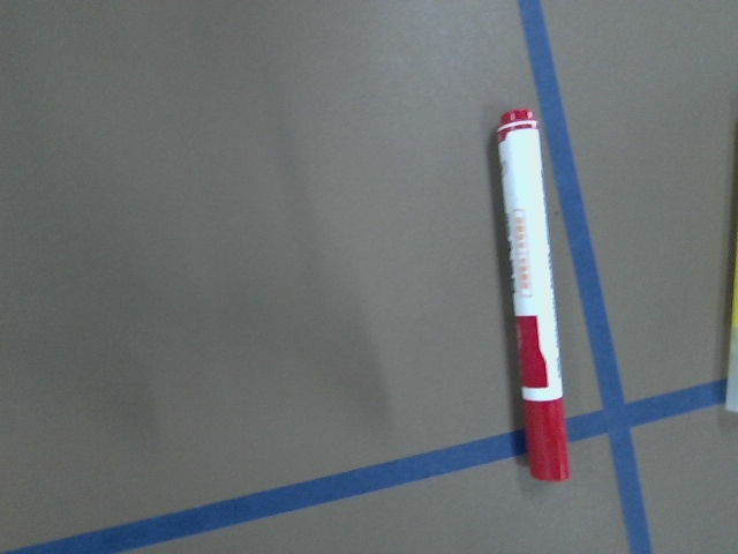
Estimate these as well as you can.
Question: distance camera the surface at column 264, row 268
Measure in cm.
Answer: 20.5 centimeters

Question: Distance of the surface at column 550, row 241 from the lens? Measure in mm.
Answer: 223 millimeters

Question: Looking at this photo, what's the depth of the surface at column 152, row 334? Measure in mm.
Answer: 201 millimeters

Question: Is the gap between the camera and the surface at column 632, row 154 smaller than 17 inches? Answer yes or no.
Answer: yes

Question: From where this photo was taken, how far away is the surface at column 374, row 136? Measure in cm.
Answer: 21.0 centimeters

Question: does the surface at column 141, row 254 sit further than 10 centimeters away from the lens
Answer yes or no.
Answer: yes

